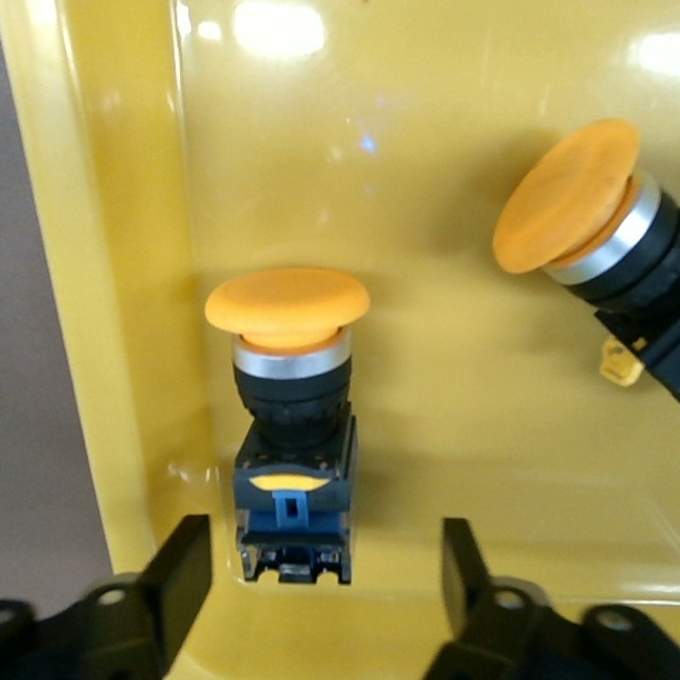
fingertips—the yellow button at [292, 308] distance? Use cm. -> Around 8.0cm to the yellow button at [292, 308].
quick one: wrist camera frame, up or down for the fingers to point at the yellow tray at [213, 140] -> Up, toward the yellow tray.
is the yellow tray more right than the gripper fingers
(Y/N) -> N
